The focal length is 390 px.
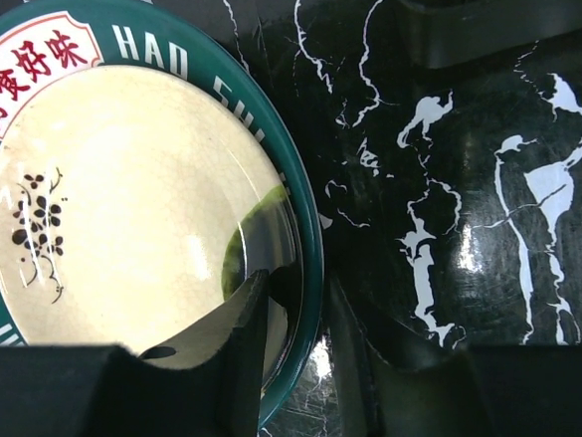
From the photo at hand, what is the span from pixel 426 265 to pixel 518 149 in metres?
0.051

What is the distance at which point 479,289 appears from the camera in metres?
0.139

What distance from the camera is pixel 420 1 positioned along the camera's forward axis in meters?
0.131

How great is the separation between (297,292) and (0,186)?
5.84 inches

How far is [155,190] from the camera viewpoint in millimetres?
167

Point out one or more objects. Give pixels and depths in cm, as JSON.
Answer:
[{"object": "plate", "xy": [130, 207], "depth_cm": 17.3}]

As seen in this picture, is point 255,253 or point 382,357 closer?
point 382,357

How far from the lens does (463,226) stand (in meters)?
0.138

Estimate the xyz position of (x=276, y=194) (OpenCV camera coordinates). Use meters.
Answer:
(-0.005, -0.008, 0.135)

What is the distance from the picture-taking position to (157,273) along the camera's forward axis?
17.4 cm

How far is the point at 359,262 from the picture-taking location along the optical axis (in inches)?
5.99

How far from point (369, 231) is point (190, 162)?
7.6cm

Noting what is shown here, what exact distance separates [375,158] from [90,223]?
132mm

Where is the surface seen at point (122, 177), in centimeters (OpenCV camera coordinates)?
(-7.3, -1.8, 17.1)

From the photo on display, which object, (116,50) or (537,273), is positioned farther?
(116,50)

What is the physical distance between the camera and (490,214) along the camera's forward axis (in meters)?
0.135

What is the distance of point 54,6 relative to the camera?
153mm

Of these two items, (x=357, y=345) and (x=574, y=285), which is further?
(x=574, y=285)
